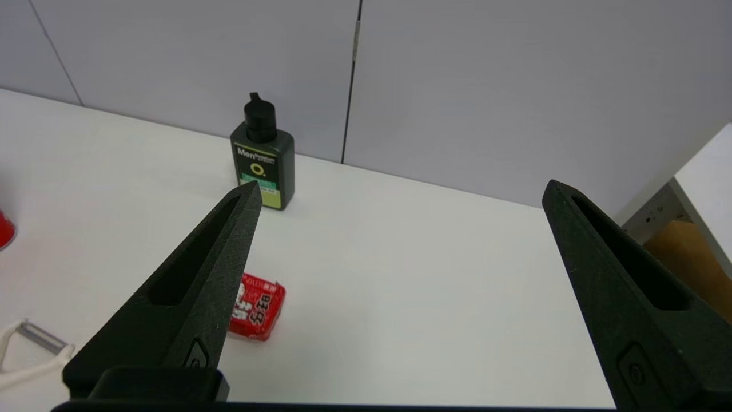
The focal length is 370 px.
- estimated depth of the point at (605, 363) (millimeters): 84
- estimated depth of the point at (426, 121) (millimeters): 470
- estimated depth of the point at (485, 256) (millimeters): 478
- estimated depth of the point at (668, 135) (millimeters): 429
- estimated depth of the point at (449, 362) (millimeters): 378
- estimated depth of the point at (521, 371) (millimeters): 382
